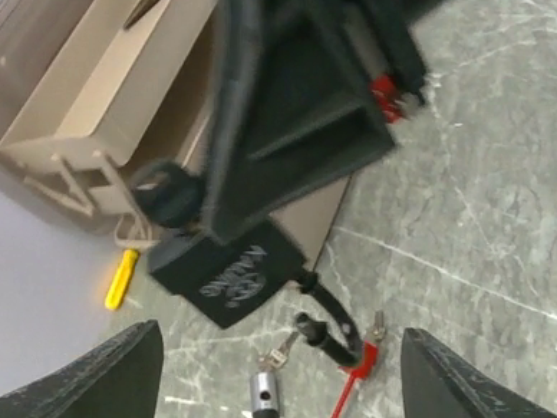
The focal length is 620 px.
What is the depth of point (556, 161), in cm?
56.7
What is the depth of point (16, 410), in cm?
9.0
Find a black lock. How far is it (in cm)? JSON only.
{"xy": [224, 276], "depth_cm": 26.7}
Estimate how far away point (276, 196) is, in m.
0.24
